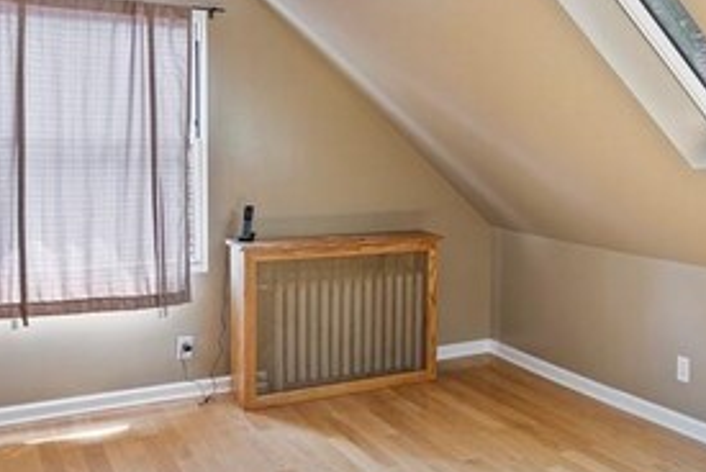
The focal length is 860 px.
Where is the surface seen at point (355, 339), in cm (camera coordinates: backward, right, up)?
(-493, 4, -58)

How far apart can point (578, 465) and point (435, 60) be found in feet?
6.13

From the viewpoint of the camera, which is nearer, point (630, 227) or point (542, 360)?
point (630, 227)

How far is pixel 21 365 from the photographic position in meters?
4.49

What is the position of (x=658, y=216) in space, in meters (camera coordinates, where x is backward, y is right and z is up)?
(-3.57, 1.33, 0.08)

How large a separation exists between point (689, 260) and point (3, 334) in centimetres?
324

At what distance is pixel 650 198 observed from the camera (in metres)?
3.48

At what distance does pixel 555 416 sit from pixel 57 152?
2703mm

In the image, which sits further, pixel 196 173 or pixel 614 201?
pixel 196 173

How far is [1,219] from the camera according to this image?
430cm

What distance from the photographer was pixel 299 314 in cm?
481

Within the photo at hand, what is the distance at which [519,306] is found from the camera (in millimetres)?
5194

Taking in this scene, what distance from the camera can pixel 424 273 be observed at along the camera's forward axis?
5.01 meters

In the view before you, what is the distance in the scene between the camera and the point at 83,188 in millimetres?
4409

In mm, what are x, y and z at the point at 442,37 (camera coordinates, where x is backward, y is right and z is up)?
(-3550, 382, 836)

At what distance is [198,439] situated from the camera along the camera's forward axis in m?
4.15

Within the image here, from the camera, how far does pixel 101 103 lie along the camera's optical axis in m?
4.40

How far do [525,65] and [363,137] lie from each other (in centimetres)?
190

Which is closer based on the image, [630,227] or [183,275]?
[630,227]

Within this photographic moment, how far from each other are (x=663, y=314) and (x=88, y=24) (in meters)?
3.09

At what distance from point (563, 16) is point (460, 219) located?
2643 mm
